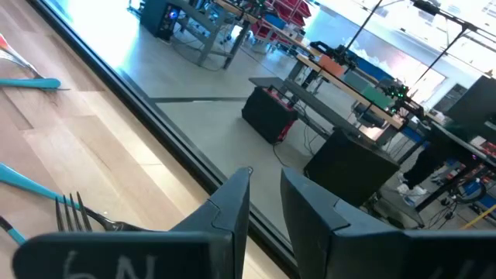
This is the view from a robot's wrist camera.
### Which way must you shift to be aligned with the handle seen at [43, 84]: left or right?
Left.

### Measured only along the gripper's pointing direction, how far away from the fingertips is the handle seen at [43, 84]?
23.0 cm.

